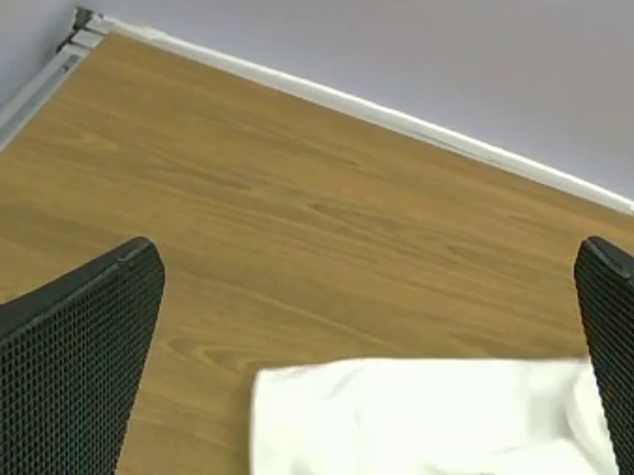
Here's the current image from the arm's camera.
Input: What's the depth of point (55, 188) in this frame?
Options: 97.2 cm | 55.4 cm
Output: 55.4 cm
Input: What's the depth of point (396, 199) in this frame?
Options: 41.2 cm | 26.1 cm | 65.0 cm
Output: 65.0 cm
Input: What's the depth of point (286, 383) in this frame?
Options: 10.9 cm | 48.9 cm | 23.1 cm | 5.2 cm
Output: 48.9 cm
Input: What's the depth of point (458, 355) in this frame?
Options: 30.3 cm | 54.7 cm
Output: 54.7 cm
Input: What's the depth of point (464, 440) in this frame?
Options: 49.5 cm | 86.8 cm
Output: 49.5 cm
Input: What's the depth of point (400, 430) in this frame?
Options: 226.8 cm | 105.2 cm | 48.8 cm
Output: 48.8 cm
